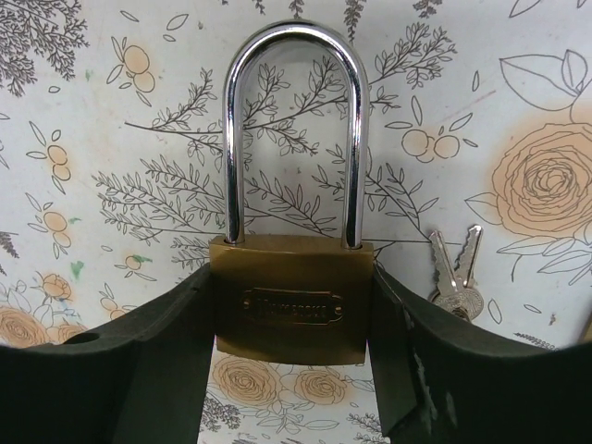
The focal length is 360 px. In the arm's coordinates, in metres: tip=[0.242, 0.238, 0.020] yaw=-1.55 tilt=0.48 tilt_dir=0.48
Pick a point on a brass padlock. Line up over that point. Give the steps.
Brass padlock: at (292, 293)
Going straight down, the gripper lands at: (292, 272)
Offset right in the image: about 0.004 m
Offset up in the image: about 0.005 m (measured parallel to the ground, though from here the point appears below the landing spot)
Image right, in the arm's axes = (cos(yaw), sin(yaw)) = (cos(-1.55), sin(-1.55)) = (0.021, -1.000)
Image up, in the arm's axes = (-sin(yaw), cos(yaw)) = (1.000, 0.021)
Move = offset right * image right + offset up * image up = 0.004 * (0.021, -1.000) + 0.005 * (1.000, 0.021) = (0.005, -0.004) m
New position = tip + move = (0.242, 0.238) + (0.005, -0.004) = (0.247, 0.234) m
Distance to move = sqrt(0.005^2 + (-0.004)^2) = 0.006 m
Lined up to begin with (within 0.02 m)? 0.006 < 0.02, so yes
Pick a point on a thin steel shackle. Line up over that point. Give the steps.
Thin steel shackle: at (290, 30)
Going straight down, the gripper lands at: (292, 272)
Offset right in the image: about 0.001 m
Offset up in the image: about 0.088 m
Image right, in the arm's axes = (cos(yaw), sin(yaw)) = (cos(-1.55), sin(-1.55)) = (0.021, -1.000)
Image up, in the arm's axes = (-sin(yaw), cos(yaw)) = (1.000, 0.021)
Move = offset right * image right + offset up * image up = 0.001 * (0.021, -1.000) + 0.088 * (1.000, 0.021) = (0.088, 0.001) m
New position = tip + move = (0.242, 0.238) + (0.088, 0.001) = (0.330, 0.239) m
Distance to move = sqrt(0.088^2 + 0.001^2) = 0.088 m
Lined up to begin with (within 0.02 m)? 0.088 >= 0.02, so no
